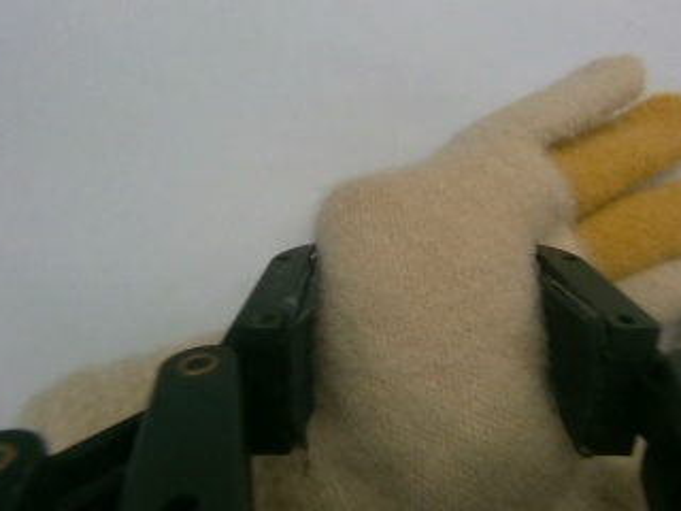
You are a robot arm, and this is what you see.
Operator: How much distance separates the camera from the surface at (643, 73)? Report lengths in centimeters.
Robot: 13.0 cm.
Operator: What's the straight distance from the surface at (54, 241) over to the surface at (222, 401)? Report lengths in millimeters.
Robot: 95 mm.
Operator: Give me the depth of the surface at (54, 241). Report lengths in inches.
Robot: 5.2 in.
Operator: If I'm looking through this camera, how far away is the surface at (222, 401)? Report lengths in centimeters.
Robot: 6.3 cm.
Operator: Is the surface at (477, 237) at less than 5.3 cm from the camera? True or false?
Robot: False.
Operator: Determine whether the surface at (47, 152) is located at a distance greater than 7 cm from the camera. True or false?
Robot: True.
